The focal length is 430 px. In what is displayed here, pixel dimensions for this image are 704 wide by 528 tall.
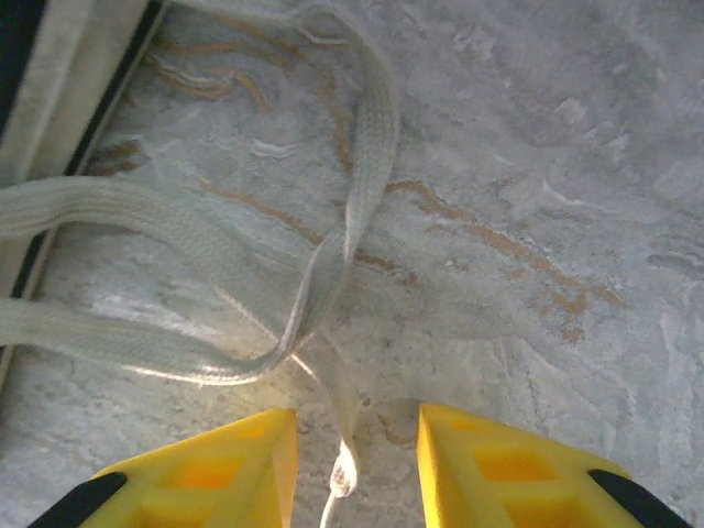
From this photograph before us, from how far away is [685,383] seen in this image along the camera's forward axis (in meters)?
0.10

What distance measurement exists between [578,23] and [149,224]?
3.56 inches

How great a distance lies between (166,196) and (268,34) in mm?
37

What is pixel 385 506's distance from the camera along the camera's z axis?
4.18 inches

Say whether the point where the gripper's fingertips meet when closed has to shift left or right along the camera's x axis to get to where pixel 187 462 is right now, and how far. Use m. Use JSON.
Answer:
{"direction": "left", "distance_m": 0.029}

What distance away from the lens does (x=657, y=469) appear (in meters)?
0.10

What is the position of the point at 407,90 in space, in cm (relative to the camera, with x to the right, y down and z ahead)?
(1.0, -3.3, 8.0)

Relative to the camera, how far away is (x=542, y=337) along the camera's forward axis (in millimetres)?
94

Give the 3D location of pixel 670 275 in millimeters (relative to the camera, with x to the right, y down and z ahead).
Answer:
(67, 2, 90)

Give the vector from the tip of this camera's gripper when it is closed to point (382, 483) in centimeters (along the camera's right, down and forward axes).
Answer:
(0.6, 1.8, 1.1)

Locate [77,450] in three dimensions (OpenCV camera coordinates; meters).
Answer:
(-0.066, 0.045, 0.102)

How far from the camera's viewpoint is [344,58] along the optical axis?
3.11 inches

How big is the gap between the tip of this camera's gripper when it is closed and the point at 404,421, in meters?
0.01

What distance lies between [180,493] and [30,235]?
0.05 m

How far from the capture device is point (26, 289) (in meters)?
0.09

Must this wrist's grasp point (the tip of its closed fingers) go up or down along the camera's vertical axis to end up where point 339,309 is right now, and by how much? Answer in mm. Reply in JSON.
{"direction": "up", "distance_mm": 26}

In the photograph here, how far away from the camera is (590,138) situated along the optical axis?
83 millimetres

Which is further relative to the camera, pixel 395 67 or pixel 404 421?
pixel 404 421

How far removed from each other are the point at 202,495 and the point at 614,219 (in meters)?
0.09

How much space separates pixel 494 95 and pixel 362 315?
51mm

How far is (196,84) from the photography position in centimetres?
8.0

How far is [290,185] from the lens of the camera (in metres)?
0.09

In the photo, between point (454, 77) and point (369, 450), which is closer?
point (454, 77)

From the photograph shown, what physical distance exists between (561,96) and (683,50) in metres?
0.02
